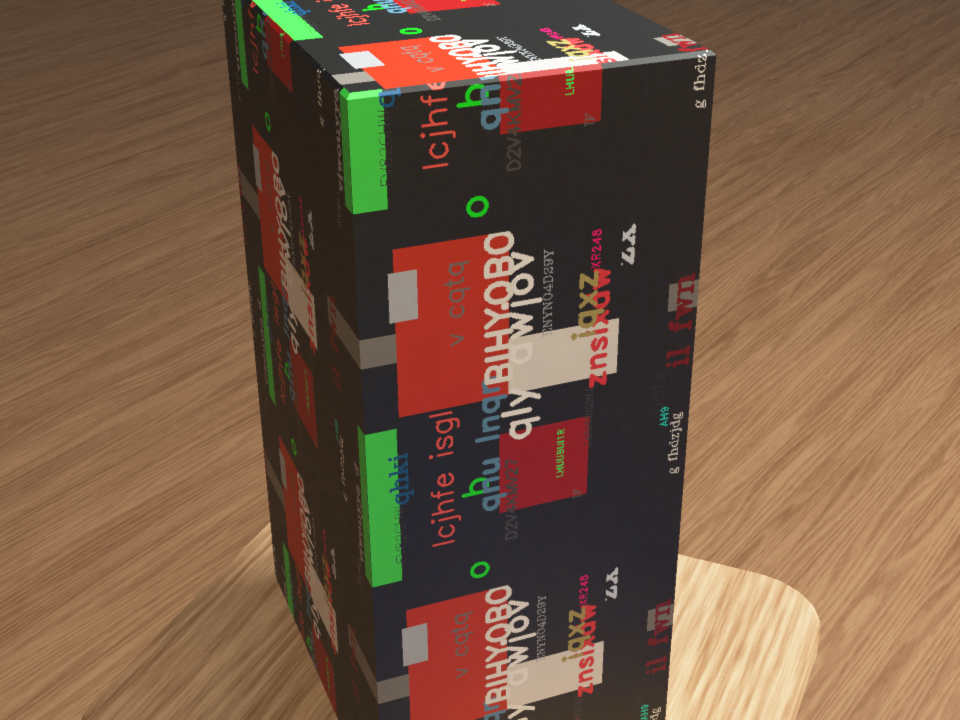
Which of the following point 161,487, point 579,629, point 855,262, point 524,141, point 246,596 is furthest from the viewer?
point 855,262

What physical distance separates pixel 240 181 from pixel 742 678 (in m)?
0.165

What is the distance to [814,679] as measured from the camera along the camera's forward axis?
2.166ft

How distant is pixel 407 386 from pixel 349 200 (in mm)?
36

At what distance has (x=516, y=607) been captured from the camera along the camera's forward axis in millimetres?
274

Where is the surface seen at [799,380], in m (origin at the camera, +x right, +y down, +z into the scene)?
(0.213, 0.014, 0.920)

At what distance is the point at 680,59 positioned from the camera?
0.233 metres

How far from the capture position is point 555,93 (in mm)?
227

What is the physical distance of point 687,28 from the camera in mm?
1719

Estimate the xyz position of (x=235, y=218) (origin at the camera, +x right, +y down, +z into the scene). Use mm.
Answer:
(-208, -121, 1176)

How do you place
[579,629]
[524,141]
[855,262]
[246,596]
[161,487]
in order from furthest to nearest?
[855,262]
[161,487]
[246,596]
[579,629]
[524,141]

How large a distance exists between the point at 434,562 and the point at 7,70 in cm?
146.1

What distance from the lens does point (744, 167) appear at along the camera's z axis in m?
1.280

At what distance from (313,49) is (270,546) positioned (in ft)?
0.580

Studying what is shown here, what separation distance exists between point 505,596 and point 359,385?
0.059m

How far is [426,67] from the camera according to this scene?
0.227 metres

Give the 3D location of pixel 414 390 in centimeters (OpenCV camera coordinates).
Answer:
(-1.2, 0.5, 24.2)

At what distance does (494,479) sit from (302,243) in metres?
0.058

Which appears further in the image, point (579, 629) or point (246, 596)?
point (246, 596)

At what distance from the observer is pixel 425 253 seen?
0.231 m

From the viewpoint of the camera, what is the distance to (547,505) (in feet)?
0.871

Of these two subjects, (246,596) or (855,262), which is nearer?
(246,596)

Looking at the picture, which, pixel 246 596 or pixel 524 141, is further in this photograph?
pixel 246 596
